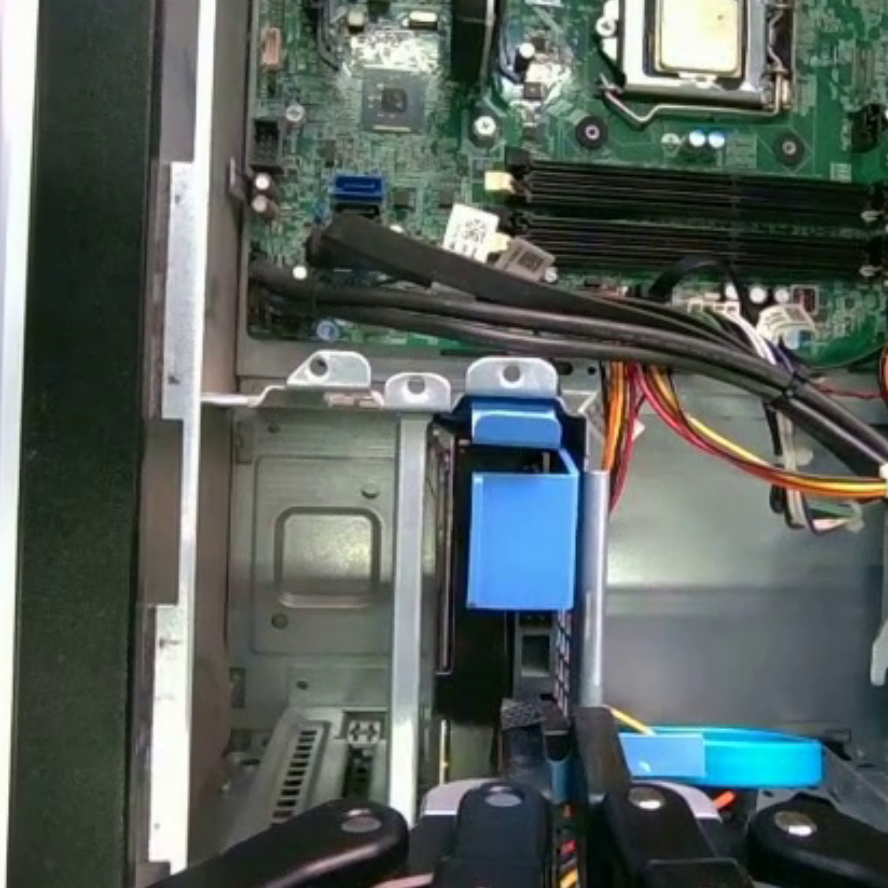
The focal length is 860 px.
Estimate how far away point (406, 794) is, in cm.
16.1
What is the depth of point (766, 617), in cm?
33.2
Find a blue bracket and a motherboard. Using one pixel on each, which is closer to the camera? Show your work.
Blue bracket: at (522, 516), depth ≈ 16.1 cm
Motherboard: at (580, 80), depth ≈ 30.7 cm
Depths: 16.1 < 30.7
Closer to the camera: blue bracket
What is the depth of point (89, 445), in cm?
13.8
